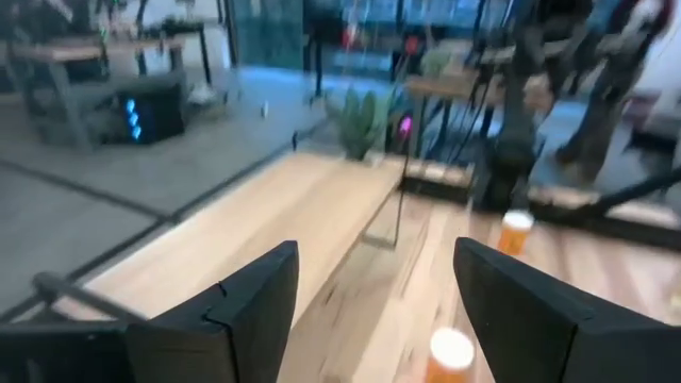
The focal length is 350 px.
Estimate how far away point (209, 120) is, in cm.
385.0
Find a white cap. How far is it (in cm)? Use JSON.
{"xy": [452, 349], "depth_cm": 35.7}
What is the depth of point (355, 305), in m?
0.49
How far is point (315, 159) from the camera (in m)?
0.58
